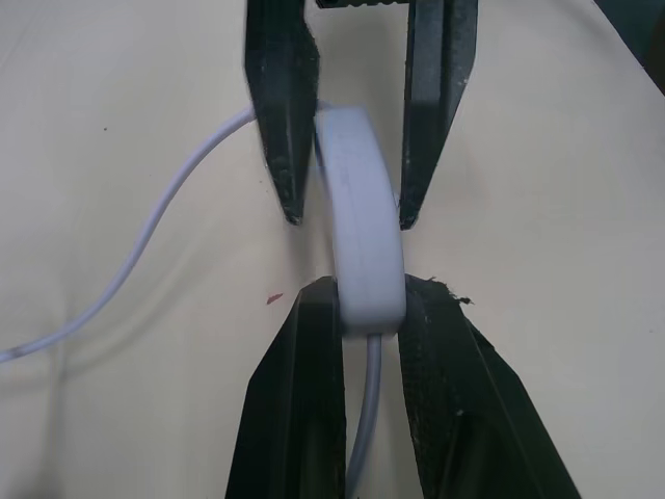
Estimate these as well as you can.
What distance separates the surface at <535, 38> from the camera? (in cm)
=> 19.0 centimeters
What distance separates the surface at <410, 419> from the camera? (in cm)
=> 8.6 centimeters
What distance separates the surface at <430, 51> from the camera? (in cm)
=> 9.3 centimeters
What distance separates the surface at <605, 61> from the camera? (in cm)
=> 17.5 centimeters
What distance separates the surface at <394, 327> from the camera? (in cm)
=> 7.9 centimeters
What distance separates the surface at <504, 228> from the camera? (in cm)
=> 14.6 centimeters
